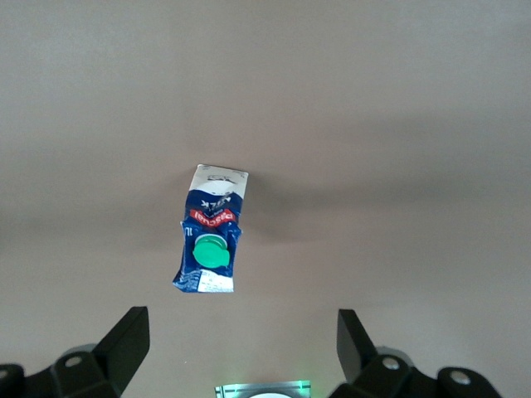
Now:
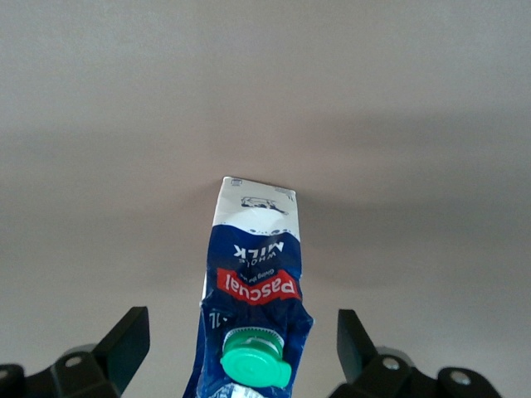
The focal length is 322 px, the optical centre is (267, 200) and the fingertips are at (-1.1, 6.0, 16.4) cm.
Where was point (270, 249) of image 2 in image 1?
[222, 201]
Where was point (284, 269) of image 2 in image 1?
[228, 208]
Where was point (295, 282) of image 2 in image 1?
[235, 215]
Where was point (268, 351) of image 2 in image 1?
[217, 245]
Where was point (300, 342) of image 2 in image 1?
[235, 241]
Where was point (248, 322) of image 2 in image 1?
[207, 232]
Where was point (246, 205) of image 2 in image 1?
[210, 179]
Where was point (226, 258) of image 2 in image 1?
[196, 206]
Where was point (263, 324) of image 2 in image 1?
[215, 233]
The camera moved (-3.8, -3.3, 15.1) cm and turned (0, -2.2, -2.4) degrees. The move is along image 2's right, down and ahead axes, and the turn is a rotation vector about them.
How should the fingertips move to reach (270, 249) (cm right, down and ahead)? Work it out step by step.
Match in image 1: (222, 201)
Lens distortion: small
Without the rotation = (222, 201) rotated by (0, 2.2, 2.4) degrees = (235, 199)
Shift in y = 199 - 249 = -50 px
Pixels from centre = 199 - 200 = -1 px
Depth = (focal length * move down - pixels from centre * move ahead) / shift = (322 * (-3.3) - (-1) * 15.1) / (-50) = (-1062.6 - (-15.1)) / (-50) = -1047.5 / (-50) = 20.9 cm
Right of the camera = (x - centre x) * depth / focal length = (270 - 267) * 20.9 / 322 = 0.2 cm
Down from the camera = (y - centre y) * depth / focal length = (249 - 200) * 20.9 / 322 = 3.2 cm
From the fingertips = (right, down, depth) - fingertips = (0.2, 3.2, 20.9) - (-1.1, 6.0, 16.4) = (1.3, -2.8, 4.5) cm
Between the fingers? no
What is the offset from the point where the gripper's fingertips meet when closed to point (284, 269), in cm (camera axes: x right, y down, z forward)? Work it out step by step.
Match in image 1: (228, 208)
Lens distortion: small
Without the rotation = (228, 208) rotated by (0, 2.2, 2.4) degrees = (240, 207)
Shift in y = 207 - 269 = -62 px
Pixels from centre = 207 - 200 = 7 px
Depth = (focal length * move down - pixels from centre * move ahead) / shift = (322 * (-3.3) - 7 * 15.1) / (-62) = (-1062.6 - 105.7) / (-62) = -1168.3 / (-62) = 18.8 cm
Right of the camera = (x - centre x) * depth / focal length = (284 - 267) * 18.8 / 322 = 1.0 cm
Down from the camera = (y - centre y) * depth / focal length = (269 - 200) * 18.8 / 322 = 4.0 cm
From the fingertips = (right, down, depth) - fingertips = (1.0, 4.0, 18.8) - (-1.1, 6.0, 16.4) = (2.1, -2.0, 2.4) cm
Between the fingers? no
